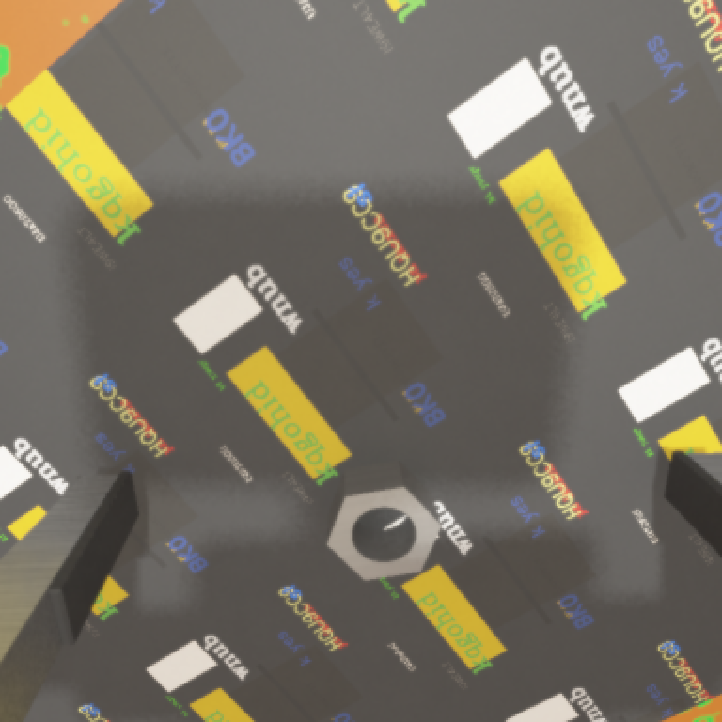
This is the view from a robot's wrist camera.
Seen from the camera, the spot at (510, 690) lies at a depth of 11.4 centimetres.
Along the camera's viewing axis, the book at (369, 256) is 8.5 centimetres out.
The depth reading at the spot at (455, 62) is 7.6 centimetres.
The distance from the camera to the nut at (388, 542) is 9.7 centimetres.
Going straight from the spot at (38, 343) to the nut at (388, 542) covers 6.6 centimetres.
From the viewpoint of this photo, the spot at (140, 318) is 8.7 centimetres away.
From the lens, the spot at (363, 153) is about 8.0 centimetres away.
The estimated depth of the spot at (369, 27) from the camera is 7.4 centimetres.
